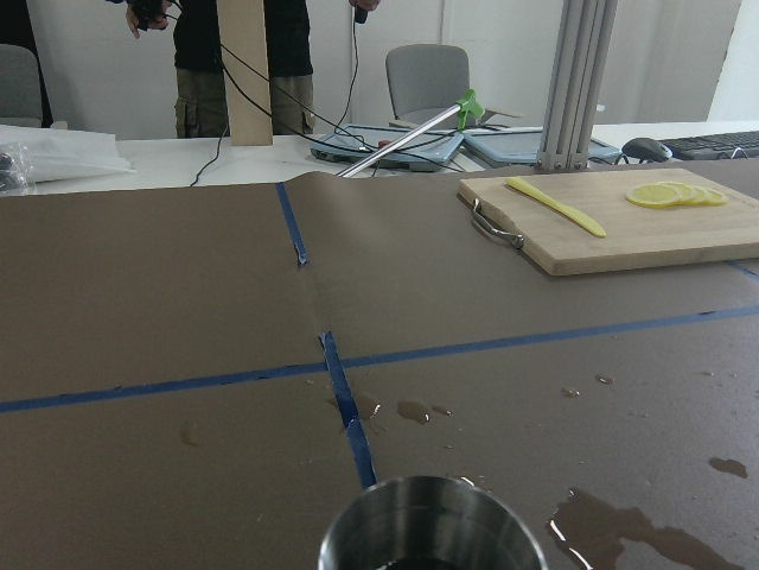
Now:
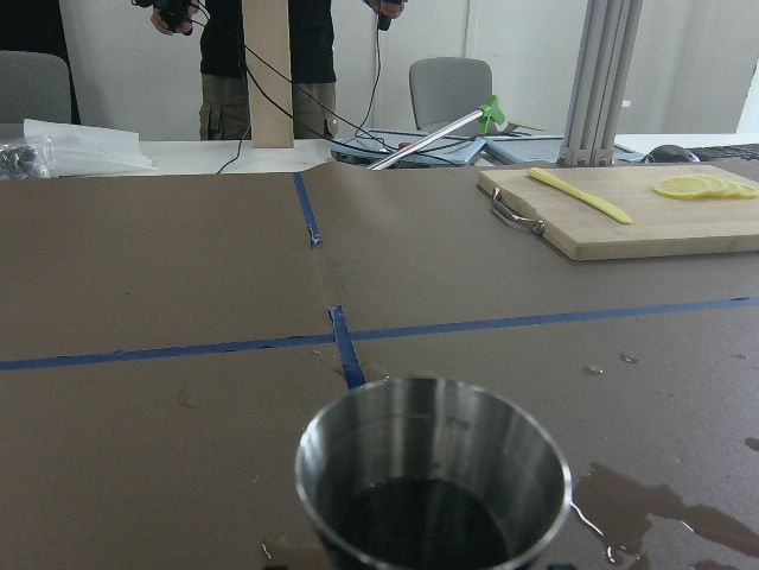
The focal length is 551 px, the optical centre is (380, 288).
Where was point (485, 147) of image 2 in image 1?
[464, 142]
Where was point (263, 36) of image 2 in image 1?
[240, 34]
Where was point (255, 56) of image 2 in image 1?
[233, 56]
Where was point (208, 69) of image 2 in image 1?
[182, 63]
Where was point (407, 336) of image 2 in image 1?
[396, 362]
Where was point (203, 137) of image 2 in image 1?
[179, 132]
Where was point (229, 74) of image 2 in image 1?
[205, 69]
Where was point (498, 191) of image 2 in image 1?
[478, 202]
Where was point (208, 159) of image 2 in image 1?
[187, 160]
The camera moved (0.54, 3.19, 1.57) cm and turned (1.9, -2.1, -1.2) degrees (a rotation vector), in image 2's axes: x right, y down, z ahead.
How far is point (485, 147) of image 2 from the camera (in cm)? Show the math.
In image 1: (464, 142)
Lens distortion: small
Without the rotation = (464, 142) rotated by (-1.9, 2.1, 1.2) degrees = (487, 163)
Shift in y = 163 - 147 = 16 px
Pixels from centre = 163 - 288 = -125 px
Depth = (focal length · move down - pixels from centre · move ahead) / shift = (551 · 3.19 - (-125) · 1.57) / 16 = (1757.69 - (-196.25)) / 16 = 1953.94 / 16 = 122.1 cm
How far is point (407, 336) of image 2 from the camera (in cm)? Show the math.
In image 1: (396, 362)
Lens distortion: small
Without the rotation = (396, 362) rotated by (-1.9, 2.1, 1.2) degrees = (415, 381)
Shift in y = 381 - 336 = 45 px
Pixels from centre = 381 - 288 = 93 px
Depth = (focal length · move down - pixels from centre · move ahead) / shift = (551 · 3.19 - 93 · 1.57) / 45 = (1757.69 - 146.01) / 45 = 1611.68 / 45 = 35.8 cm
